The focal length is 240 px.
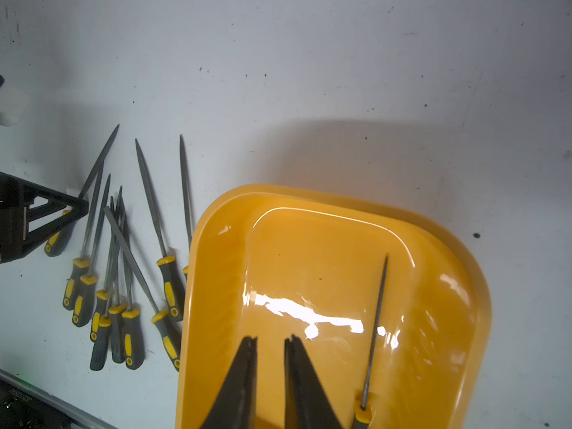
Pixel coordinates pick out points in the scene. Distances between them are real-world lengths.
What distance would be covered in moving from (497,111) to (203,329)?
24.3 centimetres

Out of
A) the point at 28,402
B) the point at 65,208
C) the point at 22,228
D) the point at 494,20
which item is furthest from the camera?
the point at 28,402

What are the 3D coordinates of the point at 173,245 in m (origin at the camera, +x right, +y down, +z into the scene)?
(-0.115, 0.029, 0.234)

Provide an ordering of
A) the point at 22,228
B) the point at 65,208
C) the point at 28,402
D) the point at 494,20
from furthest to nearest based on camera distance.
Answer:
1. the point at 28,402
2. the point at 65,208
3. the point at 22,228
4. the point at 494,20

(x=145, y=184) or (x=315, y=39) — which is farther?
(x=145, y=184)

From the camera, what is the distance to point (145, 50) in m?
0.217

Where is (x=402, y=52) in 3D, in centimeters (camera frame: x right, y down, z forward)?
(7.9, -10.4, 17.3)

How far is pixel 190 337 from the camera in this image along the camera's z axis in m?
0.165

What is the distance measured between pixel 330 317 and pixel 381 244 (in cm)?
6.9

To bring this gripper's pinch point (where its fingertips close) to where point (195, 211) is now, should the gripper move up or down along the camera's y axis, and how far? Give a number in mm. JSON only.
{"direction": "up", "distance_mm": 53}

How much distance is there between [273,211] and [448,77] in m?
0.148

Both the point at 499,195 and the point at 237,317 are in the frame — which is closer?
the point at 499,195

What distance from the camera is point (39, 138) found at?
26.1cm

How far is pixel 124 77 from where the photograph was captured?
0.738 feet

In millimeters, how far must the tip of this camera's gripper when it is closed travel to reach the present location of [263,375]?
158

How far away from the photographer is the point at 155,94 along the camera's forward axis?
0.719 ft

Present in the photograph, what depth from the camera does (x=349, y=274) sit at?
19.5cm

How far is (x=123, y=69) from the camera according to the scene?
224 millimetres

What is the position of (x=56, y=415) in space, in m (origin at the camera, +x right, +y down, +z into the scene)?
(-0.315, 0.256, 0.303)

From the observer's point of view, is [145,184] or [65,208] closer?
[145,184]

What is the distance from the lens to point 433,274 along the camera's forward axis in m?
0.168

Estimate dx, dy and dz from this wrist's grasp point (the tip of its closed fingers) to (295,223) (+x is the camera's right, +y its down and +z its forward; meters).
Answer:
(0.015, -0.044, 0.105)

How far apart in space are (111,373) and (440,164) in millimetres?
399

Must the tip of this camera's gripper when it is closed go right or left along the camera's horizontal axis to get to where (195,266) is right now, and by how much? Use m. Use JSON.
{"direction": "left", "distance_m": 0.052}

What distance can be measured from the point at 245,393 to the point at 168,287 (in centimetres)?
19.1

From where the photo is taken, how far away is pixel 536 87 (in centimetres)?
16.0

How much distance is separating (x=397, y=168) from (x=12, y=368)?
570 mm
